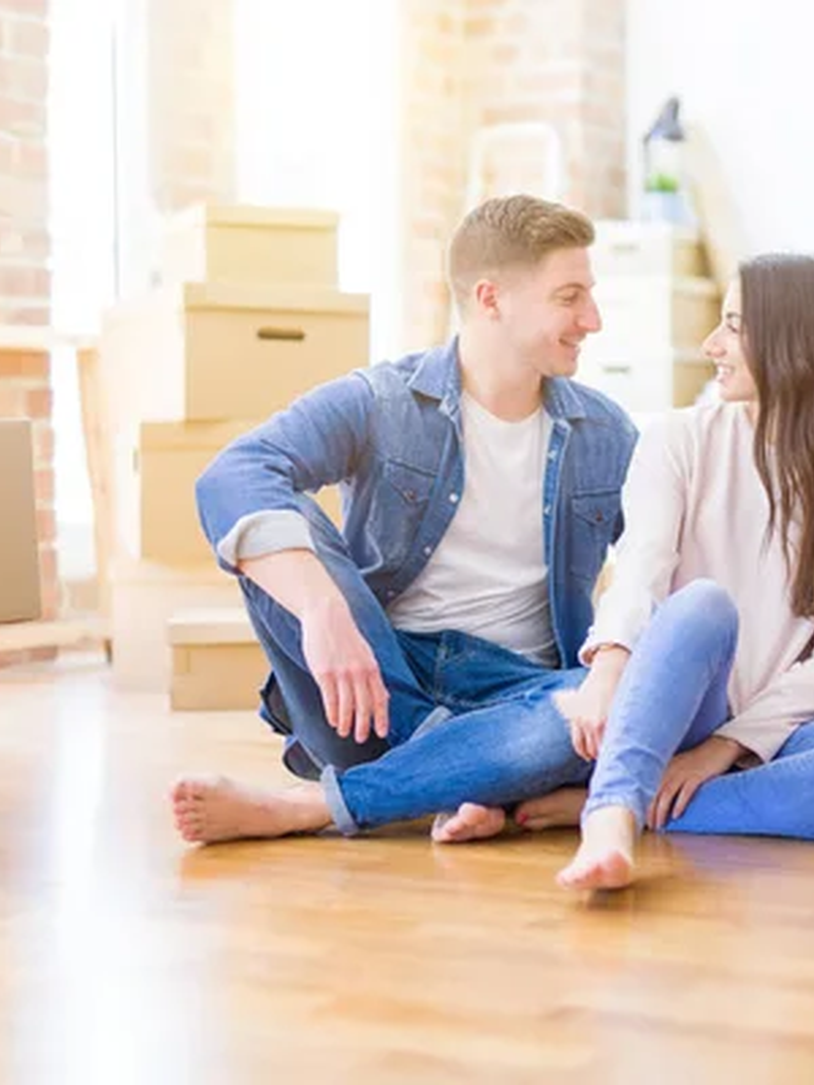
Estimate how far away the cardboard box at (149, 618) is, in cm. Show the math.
Endpoints: (108, 612), (241, 612)
True size ≈ 24.4 cm
Apparent size = 241 − 108 = 133 px
Focal length ≈ 2060 px
Distance = focal length × true size / apparent size = 2060 × 24.4 / 133 = 377.9 cm
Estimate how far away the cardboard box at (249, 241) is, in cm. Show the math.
Endpoints: (161, 241), (338, 249)
True size ≈ 33.5 cm
Apparent size = √((338 − 161)² + (249 − 241)²) = 177 px
Distance = focal length × true size / apparent size = 2060 × 33.5 / 177 = 389.9 cm
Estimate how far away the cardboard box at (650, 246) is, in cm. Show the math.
Endpoints: (593, 247), (704, 250)
True size ≈ 29.6 cm
Apparent size = √((704 − 593)² + (250 − 247)²) = 111 px
Distance = focal length × true size / apparent size = 2060 × 29.6 / 111 = 549.3 cm
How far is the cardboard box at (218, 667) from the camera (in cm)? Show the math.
Endpoints: (169, 667), (269, 667)
True size ≈ 16.9 cm
Apparent size = 269 − 169 = 100 px
Distance = focal length × true size / apparent size = 2060 × 16.9 / 100 = 348.1 cm
